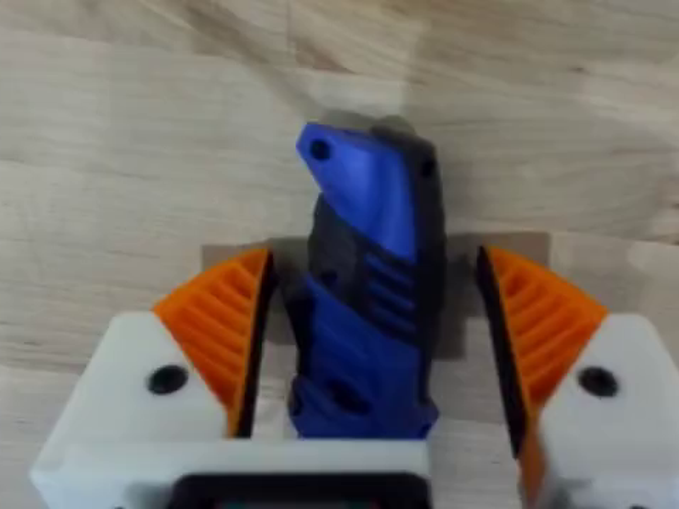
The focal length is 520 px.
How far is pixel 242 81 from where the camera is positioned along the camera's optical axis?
185mm

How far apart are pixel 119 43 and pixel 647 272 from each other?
0.705 ft

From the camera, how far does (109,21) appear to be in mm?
182

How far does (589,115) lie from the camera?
18.0 cm

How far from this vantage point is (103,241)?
0.210 metres

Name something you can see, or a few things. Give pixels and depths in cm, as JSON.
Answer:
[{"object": "blue screwdriver", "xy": [364, 200], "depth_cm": 17.3}]

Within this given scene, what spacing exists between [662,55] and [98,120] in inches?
7.95

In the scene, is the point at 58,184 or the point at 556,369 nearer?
the point at 556,369

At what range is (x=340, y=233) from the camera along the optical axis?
0.552 ft

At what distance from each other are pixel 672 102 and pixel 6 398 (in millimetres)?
297

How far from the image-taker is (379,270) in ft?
0.548

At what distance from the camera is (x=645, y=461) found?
9.9 centimetres

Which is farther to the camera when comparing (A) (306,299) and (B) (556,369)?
(A) (306,299)

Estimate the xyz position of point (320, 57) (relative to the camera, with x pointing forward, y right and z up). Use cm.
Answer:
(18.0, -0.7, 6.9)

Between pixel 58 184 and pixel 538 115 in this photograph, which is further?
pixel 58 184

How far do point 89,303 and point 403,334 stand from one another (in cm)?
13.2

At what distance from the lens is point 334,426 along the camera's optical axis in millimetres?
202

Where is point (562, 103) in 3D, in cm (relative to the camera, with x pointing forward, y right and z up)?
(18.0, 8.0, 5.4)
